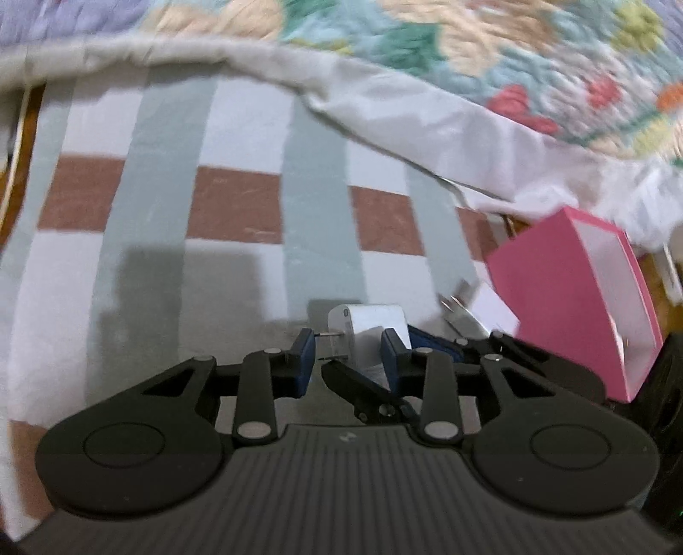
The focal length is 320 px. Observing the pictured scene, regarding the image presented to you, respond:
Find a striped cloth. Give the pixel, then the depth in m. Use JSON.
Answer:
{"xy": [239, 201], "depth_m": 0.234}

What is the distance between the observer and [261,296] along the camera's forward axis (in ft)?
0.687

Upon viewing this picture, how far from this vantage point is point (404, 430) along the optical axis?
0.061 metres

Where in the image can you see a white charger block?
(376, 327)

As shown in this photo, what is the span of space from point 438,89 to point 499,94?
2.55 inches

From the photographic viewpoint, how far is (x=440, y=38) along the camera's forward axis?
0.216 metres

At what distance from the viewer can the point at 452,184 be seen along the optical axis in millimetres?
336

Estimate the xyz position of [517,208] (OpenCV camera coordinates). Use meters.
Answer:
(0.226, -0.073, 0.368)

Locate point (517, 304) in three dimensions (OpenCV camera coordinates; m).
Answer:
(0.171, 0.039, 0.280)

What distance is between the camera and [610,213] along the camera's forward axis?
1.471 feet

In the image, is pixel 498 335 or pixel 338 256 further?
pixel 338 256

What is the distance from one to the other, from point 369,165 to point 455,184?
0.342 feet

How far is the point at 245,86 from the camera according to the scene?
23.0 centimetres

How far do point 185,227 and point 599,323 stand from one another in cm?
33.2

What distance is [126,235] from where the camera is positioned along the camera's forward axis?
18.5 centimetres

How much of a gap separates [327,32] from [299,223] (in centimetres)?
15.9

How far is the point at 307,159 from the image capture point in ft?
0.900

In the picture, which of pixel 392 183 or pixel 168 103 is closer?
pixel 168 103

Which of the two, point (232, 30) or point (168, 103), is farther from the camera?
point (168, 103)

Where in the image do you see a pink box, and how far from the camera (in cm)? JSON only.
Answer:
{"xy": [572, 295], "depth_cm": 22.4}
